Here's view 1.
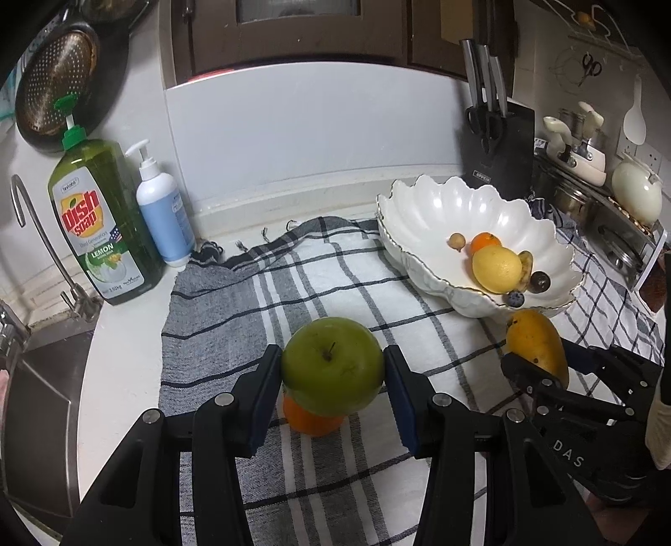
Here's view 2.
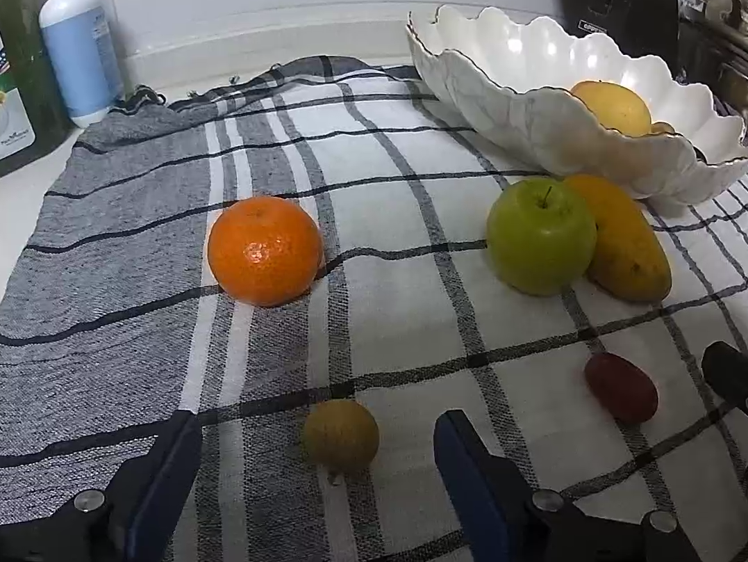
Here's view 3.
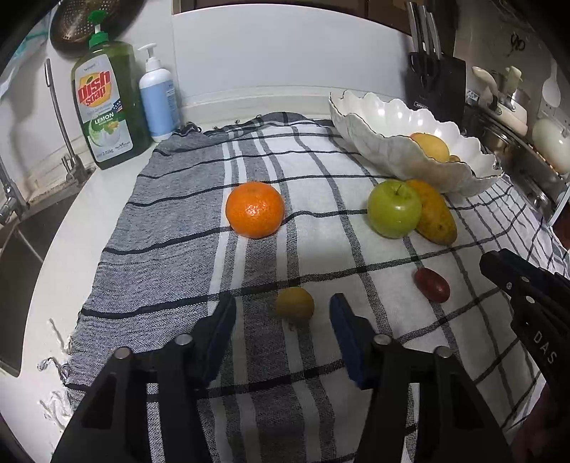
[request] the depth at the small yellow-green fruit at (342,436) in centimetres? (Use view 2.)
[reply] 11.7
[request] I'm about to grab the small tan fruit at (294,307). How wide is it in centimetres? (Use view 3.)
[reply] 2.3
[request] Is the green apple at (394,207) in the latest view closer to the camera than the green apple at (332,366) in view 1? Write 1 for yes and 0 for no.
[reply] 0
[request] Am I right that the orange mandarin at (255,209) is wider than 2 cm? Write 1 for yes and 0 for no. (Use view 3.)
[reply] 1
